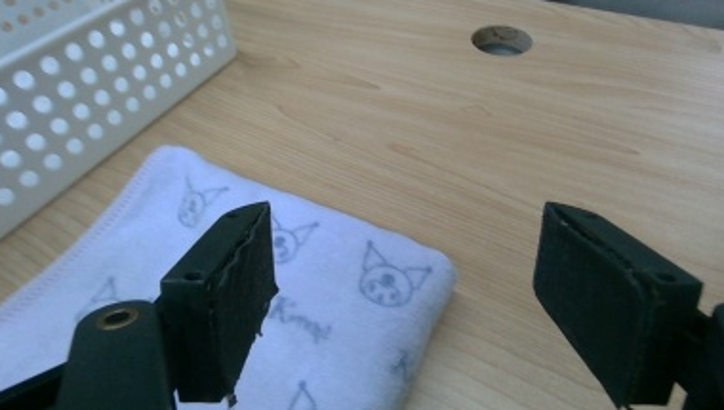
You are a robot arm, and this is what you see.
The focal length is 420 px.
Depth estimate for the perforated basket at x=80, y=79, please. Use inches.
9.3 inches

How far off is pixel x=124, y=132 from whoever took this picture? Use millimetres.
277 millimetres

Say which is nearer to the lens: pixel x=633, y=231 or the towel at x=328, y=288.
the towel at x=328, y=288

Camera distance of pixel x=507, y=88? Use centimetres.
29.8 centimetres

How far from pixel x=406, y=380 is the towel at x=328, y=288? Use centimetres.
4.5 centimetres

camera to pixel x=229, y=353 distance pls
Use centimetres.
7.2 centimetres

